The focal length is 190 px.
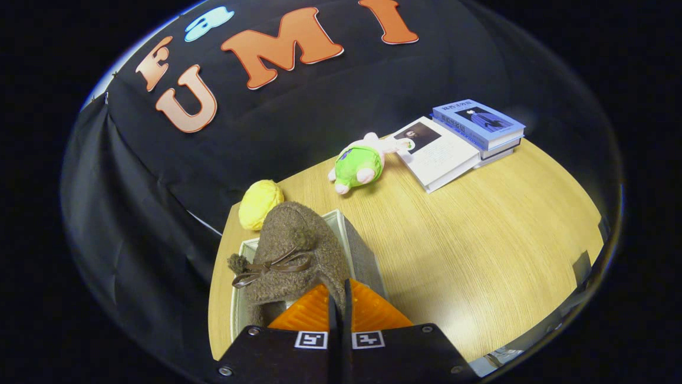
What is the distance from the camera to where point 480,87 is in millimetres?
567

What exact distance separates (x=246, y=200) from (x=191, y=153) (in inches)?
19.40

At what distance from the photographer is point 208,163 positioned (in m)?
0.73

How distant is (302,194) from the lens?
2.045 ft

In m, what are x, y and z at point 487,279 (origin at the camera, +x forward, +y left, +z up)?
(0.222, -0.248, -0.165)

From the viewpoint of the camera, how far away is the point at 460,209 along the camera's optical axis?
0.36 m

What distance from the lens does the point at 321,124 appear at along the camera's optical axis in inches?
26.82

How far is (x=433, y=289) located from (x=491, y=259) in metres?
0.12

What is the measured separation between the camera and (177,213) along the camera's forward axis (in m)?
0.72

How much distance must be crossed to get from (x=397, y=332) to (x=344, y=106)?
28.42 inches

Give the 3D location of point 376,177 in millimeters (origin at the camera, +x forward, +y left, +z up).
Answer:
(501, -94, 43)

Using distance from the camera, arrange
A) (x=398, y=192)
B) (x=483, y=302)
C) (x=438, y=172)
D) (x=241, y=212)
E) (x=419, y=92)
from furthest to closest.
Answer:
1. (x=419, y=92)
2. (x=241, y=212)
3. (x=398, y=192)
4. (x=438, y=172)
5. (x=483, y=302)

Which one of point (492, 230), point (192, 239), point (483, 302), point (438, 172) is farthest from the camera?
point (192, 239)

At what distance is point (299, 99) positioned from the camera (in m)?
0.60

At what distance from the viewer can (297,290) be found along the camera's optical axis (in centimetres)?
12.2

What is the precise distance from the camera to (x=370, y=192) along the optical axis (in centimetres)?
50.9

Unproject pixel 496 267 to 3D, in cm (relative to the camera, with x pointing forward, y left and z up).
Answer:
(22.9, -27.1, -14.6)

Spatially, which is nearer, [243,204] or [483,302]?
[483,302]

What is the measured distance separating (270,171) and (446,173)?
0.68m

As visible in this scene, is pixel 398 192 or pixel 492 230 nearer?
pixel 492 230

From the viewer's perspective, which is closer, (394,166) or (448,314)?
(448,314)

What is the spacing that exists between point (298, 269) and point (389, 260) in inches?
9.90

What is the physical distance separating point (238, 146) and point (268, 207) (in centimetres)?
40.3
